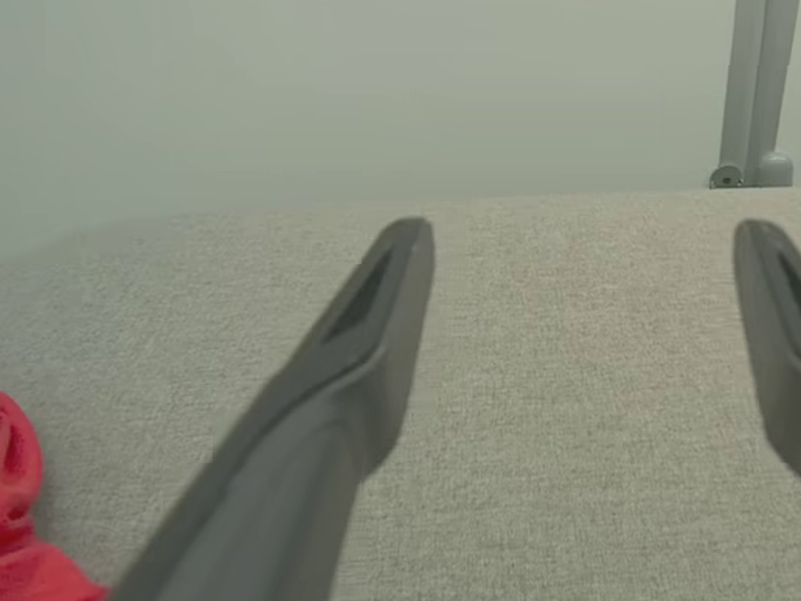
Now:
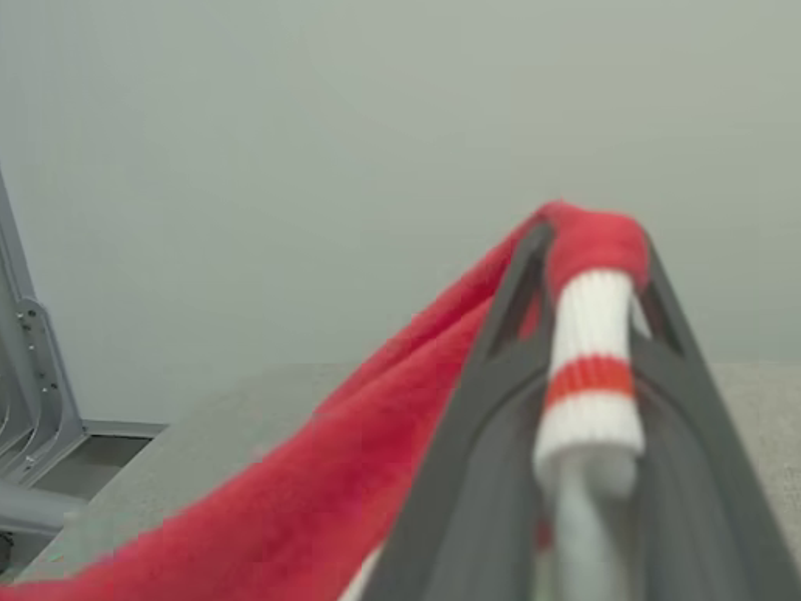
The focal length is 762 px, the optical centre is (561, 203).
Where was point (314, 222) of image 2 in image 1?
[102, 97]
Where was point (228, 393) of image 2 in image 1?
[8, 260]
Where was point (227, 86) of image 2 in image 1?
out of view
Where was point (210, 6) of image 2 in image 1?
out of view
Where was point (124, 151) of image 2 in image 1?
out of view
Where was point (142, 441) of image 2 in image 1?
out of view
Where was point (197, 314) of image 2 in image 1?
out of view
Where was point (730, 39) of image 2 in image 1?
out of view
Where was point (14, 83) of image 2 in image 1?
out of view
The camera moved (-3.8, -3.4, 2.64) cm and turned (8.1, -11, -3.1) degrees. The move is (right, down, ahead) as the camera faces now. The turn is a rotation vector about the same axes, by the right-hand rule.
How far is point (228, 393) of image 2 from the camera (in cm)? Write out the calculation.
In image 1: (8, 260)
Lens distortion: too large to triangulate
Estimated depth ≈ 48.2 cm
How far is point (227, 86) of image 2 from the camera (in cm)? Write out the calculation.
In image 1: out of view, so can't triangulate
Estimated depth ≈ 73.1 cm
